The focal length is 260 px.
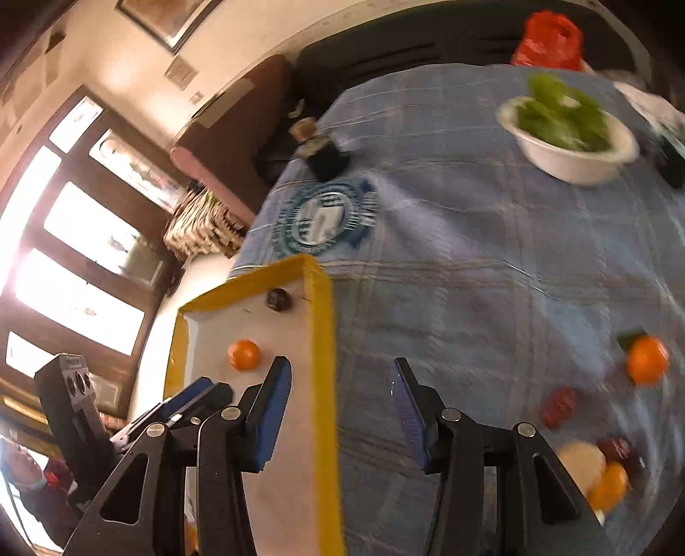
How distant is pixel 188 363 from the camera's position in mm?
323

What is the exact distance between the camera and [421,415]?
0.077 meters

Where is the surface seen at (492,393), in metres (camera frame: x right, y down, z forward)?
(0.112, 0.072, 0.159)

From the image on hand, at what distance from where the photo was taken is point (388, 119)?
0.355 meters

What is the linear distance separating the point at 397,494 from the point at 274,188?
1.516ft

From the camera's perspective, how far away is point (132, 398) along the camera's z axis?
83.78 inches

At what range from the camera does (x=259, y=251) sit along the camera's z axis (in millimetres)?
367

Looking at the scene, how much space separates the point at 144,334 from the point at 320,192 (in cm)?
305.6

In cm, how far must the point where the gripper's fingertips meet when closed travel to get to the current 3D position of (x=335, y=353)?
11.3

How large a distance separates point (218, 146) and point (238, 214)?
0.444 meters

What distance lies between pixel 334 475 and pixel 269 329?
0.565 ft

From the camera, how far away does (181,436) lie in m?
0.066

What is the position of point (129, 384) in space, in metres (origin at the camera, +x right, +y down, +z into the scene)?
(-2.411, 1.038, 2.191)

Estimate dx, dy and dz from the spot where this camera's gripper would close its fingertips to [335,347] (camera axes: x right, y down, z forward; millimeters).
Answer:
(-4, 13, 115)

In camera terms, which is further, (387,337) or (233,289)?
(233,289)

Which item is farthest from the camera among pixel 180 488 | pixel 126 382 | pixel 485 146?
pixel 126 382

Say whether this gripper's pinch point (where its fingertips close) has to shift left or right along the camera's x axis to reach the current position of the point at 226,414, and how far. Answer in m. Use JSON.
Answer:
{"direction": "left", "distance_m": 0.038}

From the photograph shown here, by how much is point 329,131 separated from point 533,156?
364mm

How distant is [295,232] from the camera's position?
345mm

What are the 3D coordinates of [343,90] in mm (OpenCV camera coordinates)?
(25, -1129, 1123)

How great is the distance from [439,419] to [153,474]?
8.8cm

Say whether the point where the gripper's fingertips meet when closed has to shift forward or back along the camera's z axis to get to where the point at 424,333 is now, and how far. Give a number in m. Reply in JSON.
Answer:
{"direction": "forward", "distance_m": 0.077}

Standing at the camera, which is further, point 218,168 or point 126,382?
point 126,382

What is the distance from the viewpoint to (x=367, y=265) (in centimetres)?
26.5

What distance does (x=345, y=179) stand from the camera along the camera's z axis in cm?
34.2

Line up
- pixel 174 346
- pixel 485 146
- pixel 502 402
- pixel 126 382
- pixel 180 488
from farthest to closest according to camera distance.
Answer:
pixel 126 382 → pixel 174 346 → pixel 485 146 → pixel 502 402 → pixel 180 488
